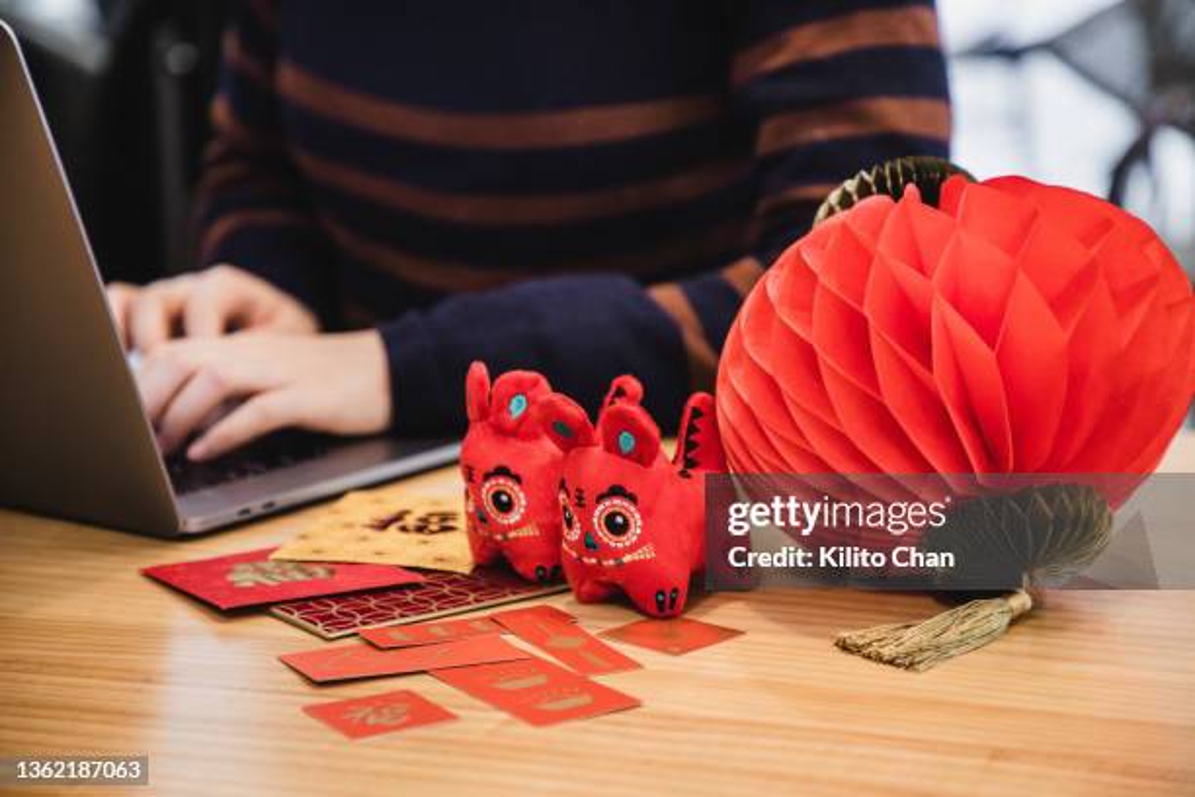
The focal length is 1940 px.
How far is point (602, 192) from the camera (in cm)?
156.6
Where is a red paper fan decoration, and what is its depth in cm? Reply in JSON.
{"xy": [963, 377], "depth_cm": 86.1}
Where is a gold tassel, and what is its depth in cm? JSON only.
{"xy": [938, 633], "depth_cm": 87.0}
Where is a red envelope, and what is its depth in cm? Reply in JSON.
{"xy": [411, 602], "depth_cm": 93.7}
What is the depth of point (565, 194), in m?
1.572
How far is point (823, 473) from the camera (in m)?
0.887
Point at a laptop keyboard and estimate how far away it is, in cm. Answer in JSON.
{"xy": [247, 460], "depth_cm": 124.0}
